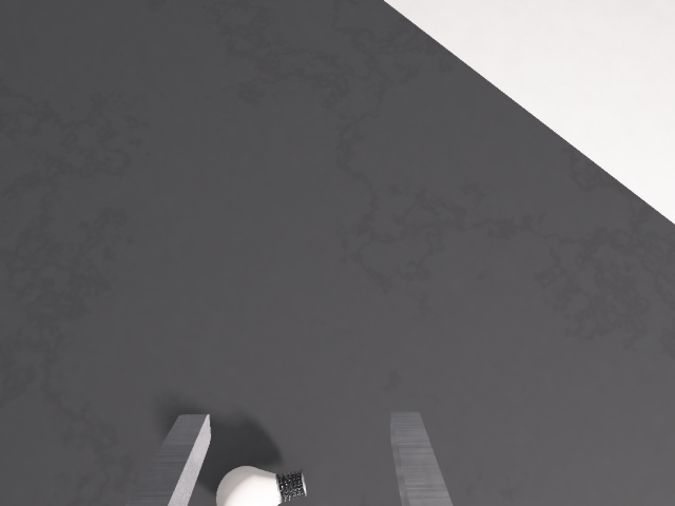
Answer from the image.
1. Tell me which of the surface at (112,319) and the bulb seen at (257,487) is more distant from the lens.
The surface at (112,319).
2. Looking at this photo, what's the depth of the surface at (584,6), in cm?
161.5 centimeters.
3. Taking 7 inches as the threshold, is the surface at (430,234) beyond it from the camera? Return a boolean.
True
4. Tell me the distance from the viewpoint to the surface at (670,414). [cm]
26.7 centimeters.
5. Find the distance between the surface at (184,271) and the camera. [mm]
284 millimeters.
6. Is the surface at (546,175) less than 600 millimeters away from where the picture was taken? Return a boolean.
True
